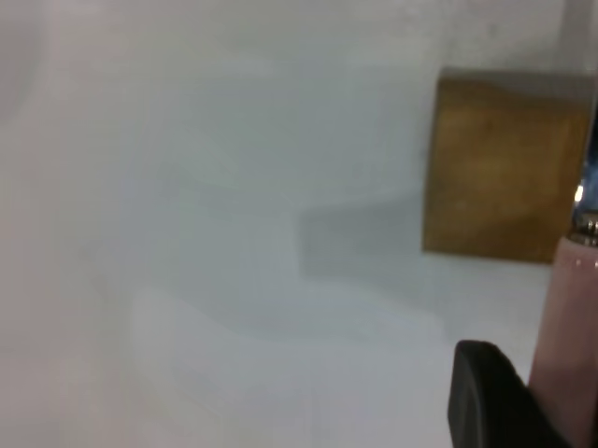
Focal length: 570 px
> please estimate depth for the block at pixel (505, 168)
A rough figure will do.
around 0.11 m
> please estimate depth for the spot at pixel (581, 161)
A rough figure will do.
around 0.11 m
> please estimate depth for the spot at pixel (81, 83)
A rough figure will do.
around 0.16 m
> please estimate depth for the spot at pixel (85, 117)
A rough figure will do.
around 0.16 m
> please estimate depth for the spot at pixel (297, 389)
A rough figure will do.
around 0.19 m
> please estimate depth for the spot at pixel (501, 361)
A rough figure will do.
around 0.11 m
